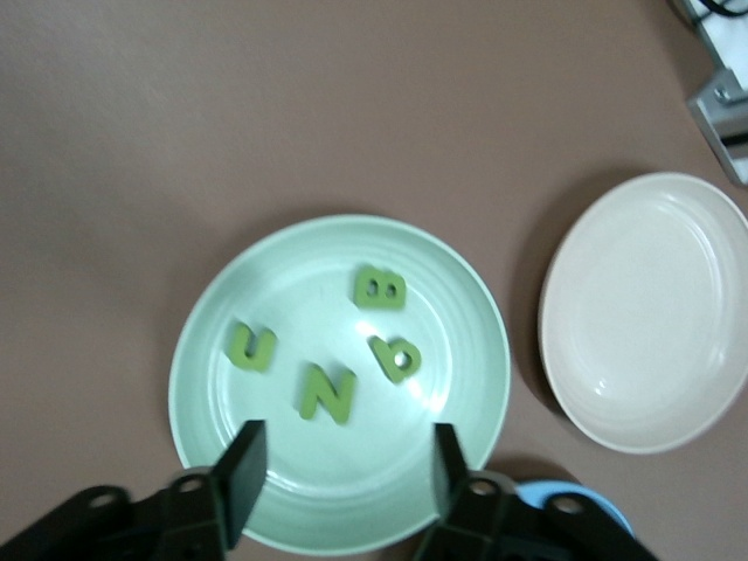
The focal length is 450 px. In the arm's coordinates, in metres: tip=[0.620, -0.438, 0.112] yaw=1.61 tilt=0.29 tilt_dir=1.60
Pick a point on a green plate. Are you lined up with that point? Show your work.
Green plate: pixel (461, 293)
Spot straight below the gripper: (307, 375)
Error right in the picture ≈ 0.096 m
Error up in the picture ≈ 0.044 m
Picture right, in the arm's axes = (cos(yaw), sin(yaw)) = (cos(1.61), sin(1.61)) = (-0.039, 0.999)
Picture up, in the arm's axes = (-sin(yaw), cos(yaw)) = (-0.999, -0.039)
Move = error right × picture right + error up × picture up = 0.096 × (-0.039, 0.999) + 0.044 × (-0.999, -0.039) = (-0.048, 0.094) m
Goal = tip + move = (0.620, -0.438) + (-0.048, 0.094) = (0.572, -0.344) m
Distance to move = √((-0.048)² + 0.094²) = 0.106 m
Lined up (within 0.02 m)? 0.106 ≥ 0.02, so no
